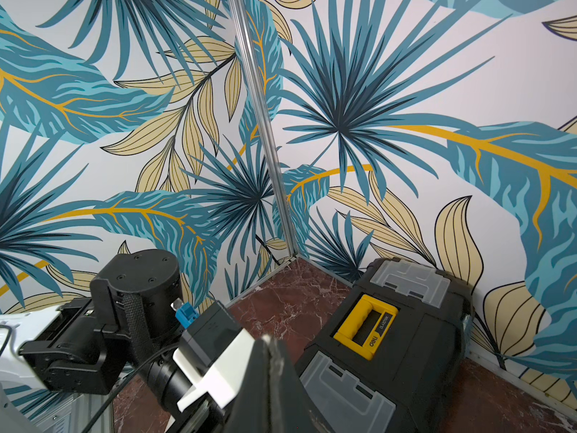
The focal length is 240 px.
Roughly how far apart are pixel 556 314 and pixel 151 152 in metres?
0.90

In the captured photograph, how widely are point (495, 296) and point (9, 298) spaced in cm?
105.8

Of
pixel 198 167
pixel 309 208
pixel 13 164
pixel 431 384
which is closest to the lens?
pixel 431 384

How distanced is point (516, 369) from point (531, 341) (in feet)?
0.29

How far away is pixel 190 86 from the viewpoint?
0.66m

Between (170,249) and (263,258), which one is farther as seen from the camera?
(263,258)

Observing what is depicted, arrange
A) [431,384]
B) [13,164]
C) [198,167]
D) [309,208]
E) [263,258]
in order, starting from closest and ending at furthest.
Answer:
[431,384] → [13,164] → [198,167] → [309,208] → [263,258]

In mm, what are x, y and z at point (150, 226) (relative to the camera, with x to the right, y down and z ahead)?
(-405, 28, 677)

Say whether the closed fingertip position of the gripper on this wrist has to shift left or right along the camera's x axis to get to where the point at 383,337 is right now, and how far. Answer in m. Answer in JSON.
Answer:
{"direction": "right", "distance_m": 0.172}

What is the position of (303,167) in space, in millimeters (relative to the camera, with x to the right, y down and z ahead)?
(44, -148, 791)

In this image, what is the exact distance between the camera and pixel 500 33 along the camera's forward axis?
1.188 ft

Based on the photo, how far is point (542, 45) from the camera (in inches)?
13.41

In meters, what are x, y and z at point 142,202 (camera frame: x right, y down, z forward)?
(-0.413, -0.036, 0.650)

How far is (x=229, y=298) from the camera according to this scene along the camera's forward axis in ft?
3.00

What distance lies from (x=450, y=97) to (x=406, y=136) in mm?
95

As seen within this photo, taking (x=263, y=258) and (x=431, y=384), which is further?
(x=263, y=258)

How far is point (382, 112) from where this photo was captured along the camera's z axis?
52.8 cm

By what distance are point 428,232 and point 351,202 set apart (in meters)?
0.20

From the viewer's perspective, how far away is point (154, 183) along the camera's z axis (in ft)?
2.16

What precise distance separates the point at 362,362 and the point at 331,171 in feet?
1.48

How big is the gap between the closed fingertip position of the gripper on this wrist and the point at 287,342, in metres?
0.64

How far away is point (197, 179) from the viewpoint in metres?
0.73

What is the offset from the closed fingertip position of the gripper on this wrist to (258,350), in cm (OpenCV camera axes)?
(-0.3, -0.6, -1.1)

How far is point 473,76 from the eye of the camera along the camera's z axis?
1.317ft

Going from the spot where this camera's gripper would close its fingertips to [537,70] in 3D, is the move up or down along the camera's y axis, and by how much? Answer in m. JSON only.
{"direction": "up", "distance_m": 0.231}

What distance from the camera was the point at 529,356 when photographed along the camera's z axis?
0.51 metres
